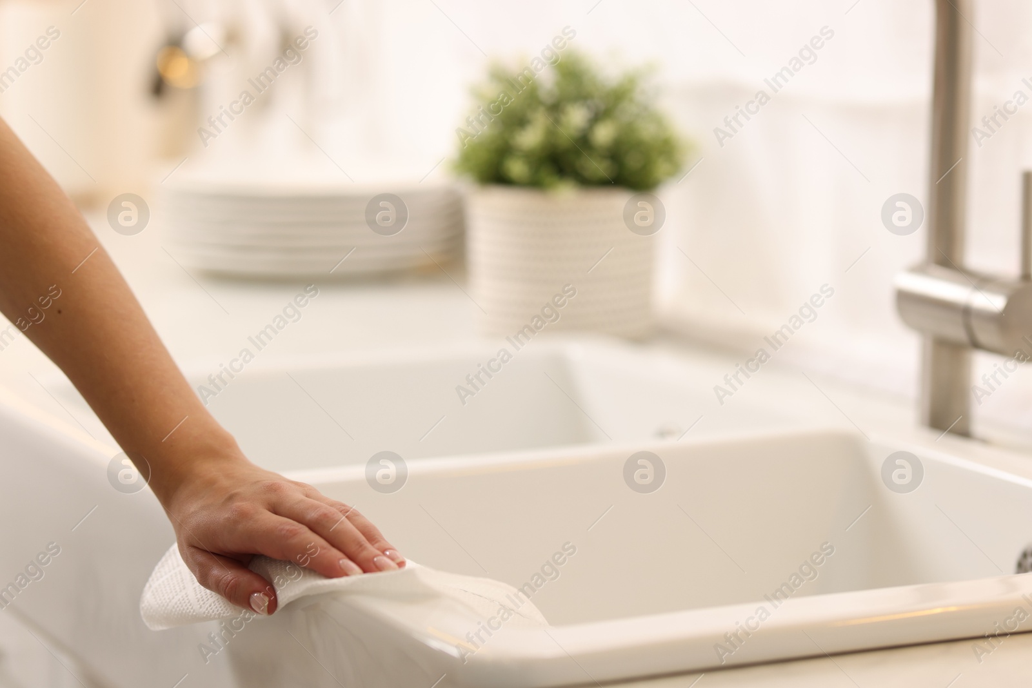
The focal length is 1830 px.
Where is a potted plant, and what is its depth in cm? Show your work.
Position in the image: (565, 198)
Endpoints: (562, 328), (567, 53)
Apparent size = √((567 − 562)² + (328 − 53)²) = 275 px
Real size ≈ 21.4 cm
Distance from the camera = focal length × real size ÷ apparent size = 1830 × 21.4 ÷ 275 = 142.4 cm
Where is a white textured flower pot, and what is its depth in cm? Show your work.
Position in the image: (557, 260)
Endpoints: (469, 235), (650, 289)
Apparent size = √((650 − 469)² + (289 − 235)²) = 189 px
Real size ≈ 14.8 cm
Distance from the camera = focal length × real size ÷ apparent size = 1830 × 14.8 ÷ 189 = 143.3 cm
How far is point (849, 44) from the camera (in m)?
1.338
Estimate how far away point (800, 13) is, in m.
1.376
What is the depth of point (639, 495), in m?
1.078
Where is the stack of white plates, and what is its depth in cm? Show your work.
Position in the image: (312, 226)
Endpoints: (168, 224), (462, 226)
Apparent size = √((462 − 168)² + (226 − 224)²) = 294 px
Real size ≈ 26.3 cm
Distance from the camera = focal length × real size ÷ apparent size = 1830 × 26.3 ÷ 294 = 163.7 cm
